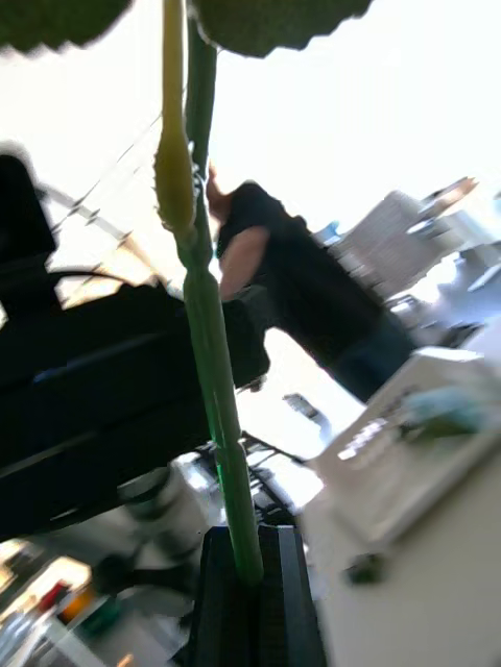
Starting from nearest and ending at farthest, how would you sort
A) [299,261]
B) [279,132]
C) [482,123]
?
[299,261]
[482,123]
[279,132]

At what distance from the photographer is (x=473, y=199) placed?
2514 mm

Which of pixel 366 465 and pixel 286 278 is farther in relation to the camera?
pixel 286 278

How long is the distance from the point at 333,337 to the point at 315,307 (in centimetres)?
11.4

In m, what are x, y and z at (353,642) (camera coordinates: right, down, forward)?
(0.157, 0.448, 0.590)

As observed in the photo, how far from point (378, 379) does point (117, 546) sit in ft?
3.59

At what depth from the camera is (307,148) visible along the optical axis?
4461mm

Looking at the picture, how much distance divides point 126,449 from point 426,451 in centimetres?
77.9

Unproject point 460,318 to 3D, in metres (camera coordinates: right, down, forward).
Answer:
(1.691, -0.130, 3.202)

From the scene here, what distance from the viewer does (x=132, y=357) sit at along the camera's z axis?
0.14 metres

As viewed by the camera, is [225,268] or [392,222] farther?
[392,222]

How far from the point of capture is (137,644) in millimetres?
3030

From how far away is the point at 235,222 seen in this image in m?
1.34

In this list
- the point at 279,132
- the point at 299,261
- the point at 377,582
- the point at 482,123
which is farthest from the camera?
the point at 279,132

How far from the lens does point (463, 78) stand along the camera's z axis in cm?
258.2

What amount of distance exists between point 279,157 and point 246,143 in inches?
15.28

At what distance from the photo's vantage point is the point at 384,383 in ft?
4.44

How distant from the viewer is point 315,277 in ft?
4.30

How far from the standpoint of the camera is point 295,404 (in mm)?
4392

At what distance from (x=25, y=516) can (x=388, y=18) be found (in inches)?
137.56

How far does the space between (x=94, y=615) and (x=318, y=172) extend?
198.38 inches

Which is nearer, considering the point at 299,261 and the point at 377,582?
the point at 377,582

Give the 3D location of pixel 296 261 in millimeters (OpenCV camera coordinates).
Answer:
(164, -235, 1306)
